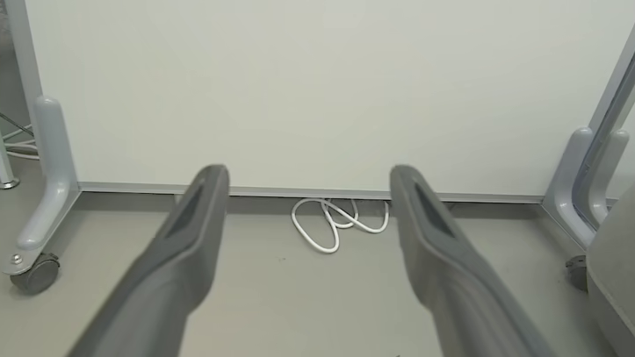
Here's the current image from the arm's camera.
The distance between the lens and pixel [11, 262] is 25.2 inches.
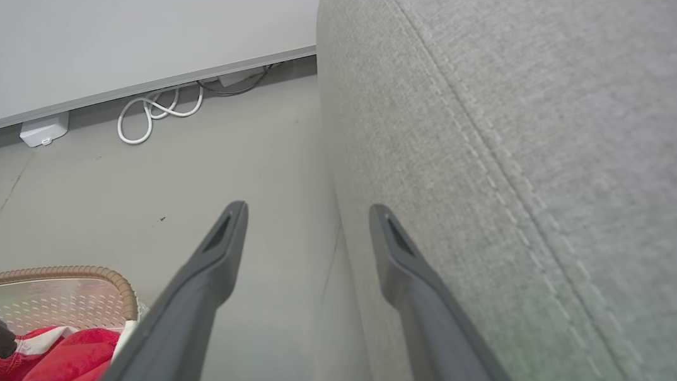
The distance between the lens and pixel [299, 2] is 22.4 inches.
